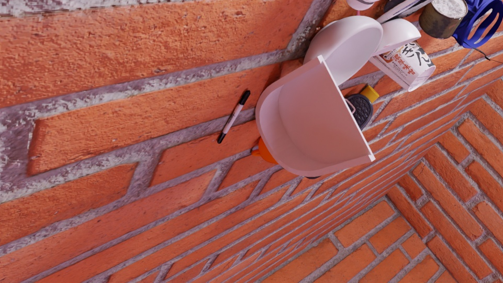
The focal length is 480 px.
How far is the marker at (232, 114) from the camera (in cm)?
90.3
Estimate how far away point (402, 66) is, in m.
1.071
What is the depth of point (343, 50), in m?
0.862
